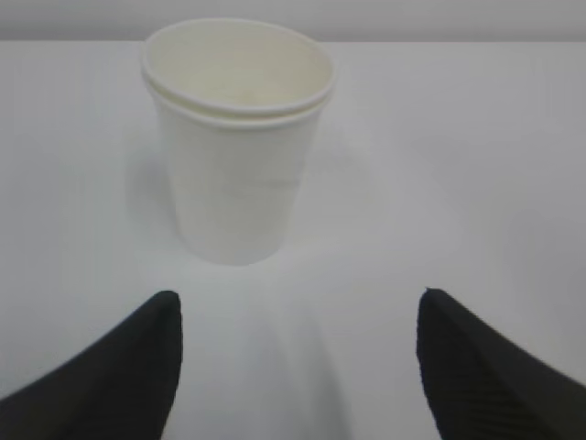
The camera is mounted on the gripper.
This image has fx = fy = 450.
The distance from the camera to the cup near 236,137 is 15.5 centimetres.
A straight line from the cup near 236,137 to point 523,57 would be 40.5 centimetres long.
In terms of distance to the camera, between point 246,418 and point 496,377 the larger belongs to point 246,418.
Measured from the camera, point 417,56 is 41.9 centimetres away.
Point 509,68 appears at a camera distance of 42.4 centimetres.
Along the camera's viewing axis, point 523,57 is 45.1 centimetres out.
